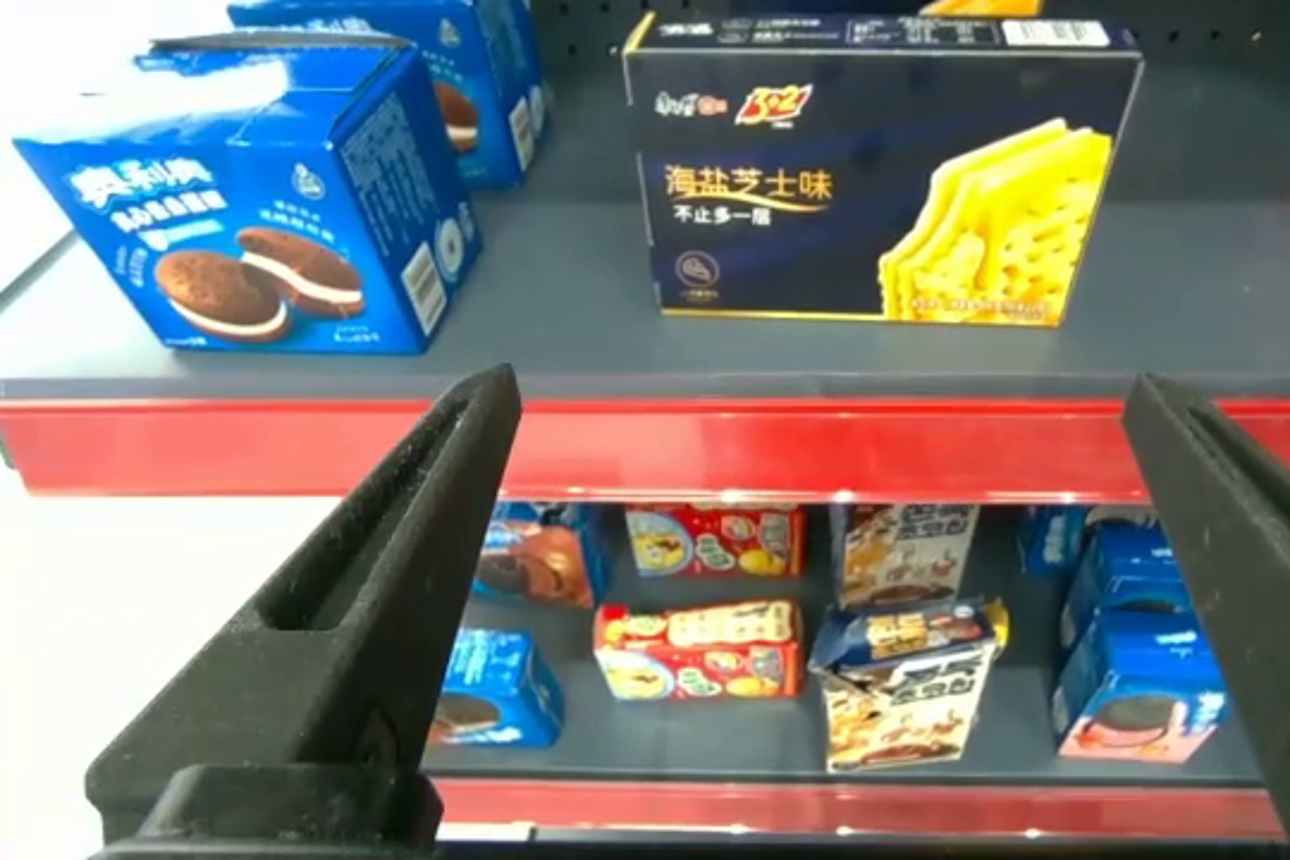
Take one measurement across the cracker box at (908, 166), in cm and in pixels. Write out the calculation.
Real span ≈ 15.5 cm
Edge pixels: (637, 157), (1110, 173)
Span in pixels = sqrt((1110 - 637)^2 + (173 - 157)^2) = 473 px
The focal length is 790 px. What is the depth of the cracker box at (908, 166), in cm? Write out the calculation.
Distance = focal length * real span / span in pixels = 790 * 15.5 / 473 = 25.9 cm
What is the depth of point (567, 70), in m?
0.481
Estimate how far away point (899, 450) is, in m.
0.286
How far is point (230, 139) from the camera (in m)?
0.248
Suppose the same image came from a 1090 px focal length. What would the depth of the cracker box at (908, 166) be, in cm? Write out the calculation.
Distance = focal length * real span / span in pixels = 1090 * 15.5 / 473 = 35.7 cm
